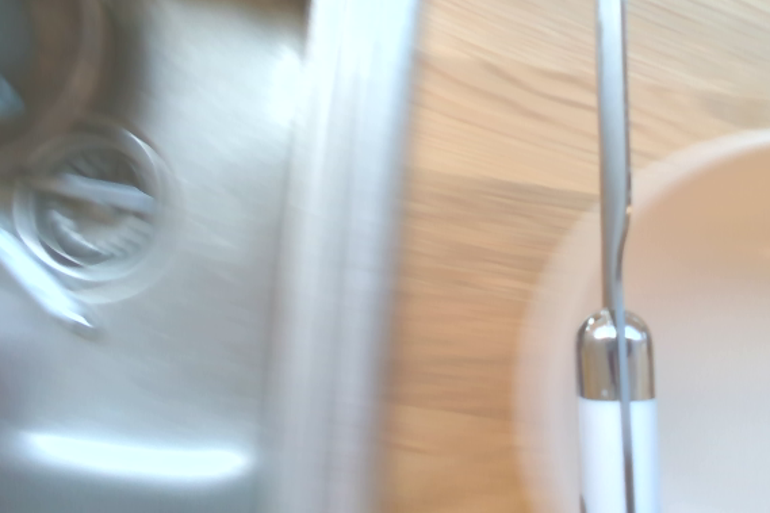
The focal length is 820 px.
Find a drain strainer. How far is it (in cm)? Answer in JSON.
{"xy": [88, 194], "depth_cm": 54.8}
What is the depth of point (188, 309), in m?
0.542
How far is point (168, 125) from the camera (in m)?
0.550
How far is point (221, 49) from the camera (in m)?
0.550
